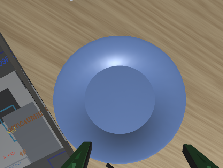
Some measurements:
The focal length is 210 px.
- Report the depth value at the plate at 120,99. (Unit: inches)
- About 9.1 in
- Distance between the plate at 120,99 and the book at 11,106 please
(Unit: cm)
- About 11.6 cm
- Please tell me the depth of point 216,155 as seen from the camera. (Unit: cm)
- About 24.6 cm
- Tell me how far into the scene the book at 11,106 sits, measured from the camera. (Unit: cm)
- About 22.5 cm
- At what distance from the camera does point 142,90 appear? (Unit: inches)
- About 9.0 in
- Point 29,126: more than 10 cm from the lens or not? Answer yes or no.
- Yes
